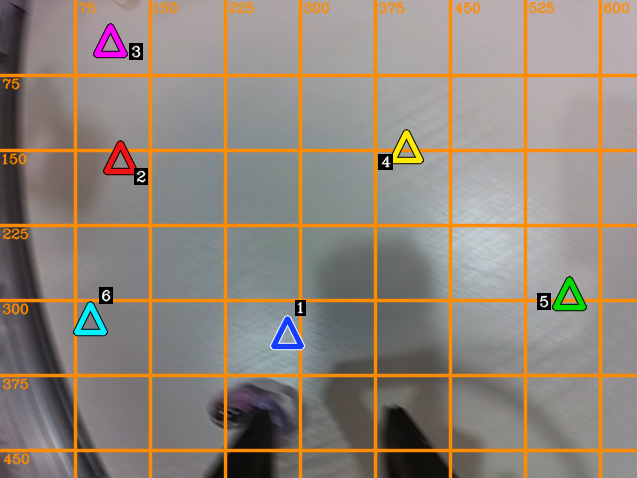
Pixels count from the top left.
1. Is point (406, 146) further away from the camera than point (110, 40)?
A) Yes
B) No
B) No
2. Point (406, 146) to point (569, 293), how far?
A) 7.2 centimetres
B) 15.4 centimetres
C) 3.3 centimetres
A) 7.2 centimetres
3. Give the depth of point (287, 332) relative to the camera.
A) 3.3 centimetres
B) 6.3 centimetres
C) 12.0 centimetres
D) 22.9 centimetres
C) 12.0 centimetres
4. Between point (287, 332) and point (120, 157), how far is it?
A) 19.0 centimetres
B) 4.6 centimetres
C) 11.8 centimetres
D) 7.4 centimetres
C) 11.8 centimetres
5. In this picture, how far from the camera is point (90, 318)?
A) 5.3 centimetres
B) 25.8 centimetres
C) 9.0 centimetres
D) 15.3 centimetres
D) 15.3 centimetres
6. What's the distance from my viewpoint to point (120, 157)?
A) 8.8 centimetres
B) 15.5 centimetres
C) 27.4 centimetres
B) 15.5 centimetres
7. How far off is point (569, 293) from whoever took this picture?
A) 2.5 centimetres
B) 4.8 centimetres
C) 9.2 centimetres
C) 9.2 centimetres
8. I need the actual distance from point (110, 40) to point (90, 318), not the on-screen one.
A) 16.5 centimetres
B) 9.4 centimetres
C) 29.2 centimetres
A) 16.5 centimetres
